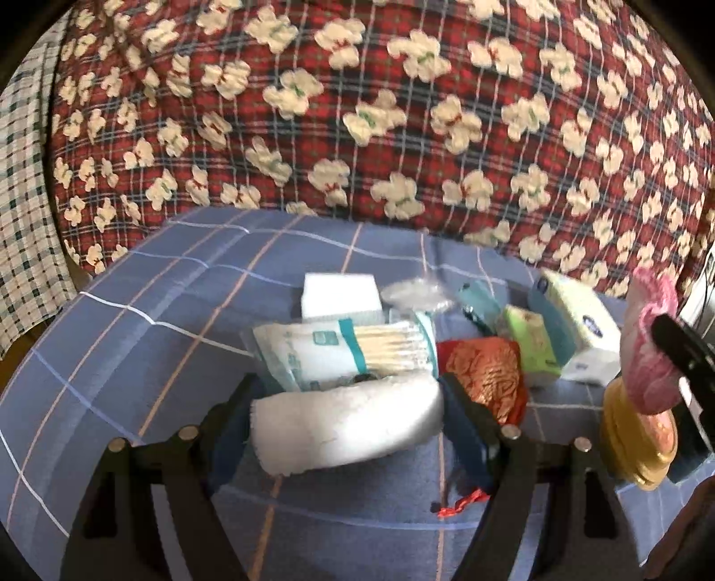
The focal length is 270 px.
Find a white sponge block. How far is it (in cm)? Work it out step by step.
Location: (340, 293)
Edge pixels: (301, 297), (378, 292)
Apparent size = √((378 − 301)² + (297 − 292)²) = 77 px
Real size ≈ 5.8 cm
Distance from the camera = focal length × real size / apparent size = 270 × 5.8 / 77 = 20.3 cm
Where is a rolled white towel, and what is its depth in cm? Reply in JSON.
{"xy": [344, 423], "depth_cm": 9.3}
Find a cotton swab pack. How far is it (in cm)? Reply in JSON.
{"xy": [353, 353], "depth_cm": 15.0}
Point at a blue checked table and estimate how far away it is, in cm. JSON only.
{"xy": [134, 358], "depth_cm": 15.6}
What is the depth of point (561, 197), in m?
0.304
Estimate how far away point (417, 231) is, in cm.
39.0
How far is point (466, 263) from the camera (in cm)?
33.9
